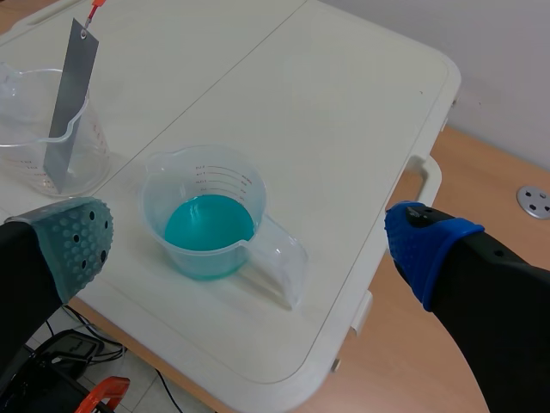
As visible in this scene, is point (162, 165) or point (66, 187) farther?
point (66, 187)

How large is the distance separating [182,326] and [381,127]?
1.068 feet

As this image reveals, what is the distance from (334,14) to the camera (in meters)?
0.54

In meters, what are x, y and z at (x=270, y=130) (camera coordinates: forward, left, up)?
(0.403, 0.012, 0.089)

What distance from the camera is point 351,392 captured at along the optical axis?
1.459ft

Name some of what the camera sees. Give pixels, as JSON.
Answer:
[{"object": "blue beaker", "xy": [207, 224]}]

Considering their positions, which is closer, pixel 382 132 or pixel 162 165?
pixel 162 165

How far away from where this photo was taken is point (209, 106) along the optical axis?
410 millimetres

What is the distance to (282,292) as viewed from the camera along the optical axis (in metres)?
0.30

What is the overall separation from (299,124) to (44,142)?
0.26m

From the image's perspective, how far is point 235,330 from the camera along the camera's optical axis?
0.944ft

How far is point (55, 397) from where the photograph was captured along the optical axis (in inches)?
16.50

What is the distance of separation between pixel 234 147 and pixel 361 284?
0.662 feet

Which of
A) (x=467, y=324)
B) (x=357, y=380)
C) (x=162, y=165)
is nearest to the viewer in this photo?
(x=467, y=324)

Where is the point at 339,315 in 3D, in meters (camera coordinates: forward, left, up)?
(0.305, -0.053, -0.101)

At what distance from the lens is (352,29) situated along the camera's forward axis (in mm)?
524

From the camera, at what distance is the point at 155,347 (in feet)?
0.90

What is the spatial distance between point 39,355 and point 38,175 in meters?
0.28
